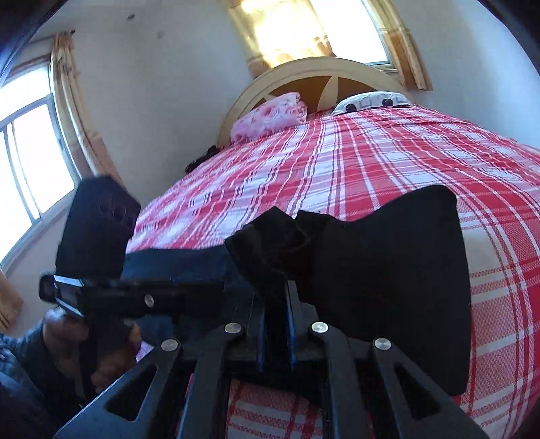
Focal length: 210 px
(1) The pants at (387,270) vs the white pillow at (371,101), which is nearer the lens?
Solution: The pants.
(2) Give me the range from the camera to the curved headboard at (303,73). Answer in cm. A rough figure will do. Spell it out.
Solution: One hundred thirty-five centimetres.
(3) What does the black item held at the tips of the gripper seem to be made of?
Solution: Dark fabric
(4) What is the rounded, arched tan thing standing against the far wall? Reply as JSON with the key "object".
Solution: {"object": "headboard"}
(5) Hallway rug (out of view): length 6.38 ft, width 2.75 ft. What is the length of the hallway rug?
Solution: The hallway rug is 6.38 ft long.
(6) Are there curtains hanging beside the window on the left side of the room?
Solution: Yes, there are curtains beside the window on the left.
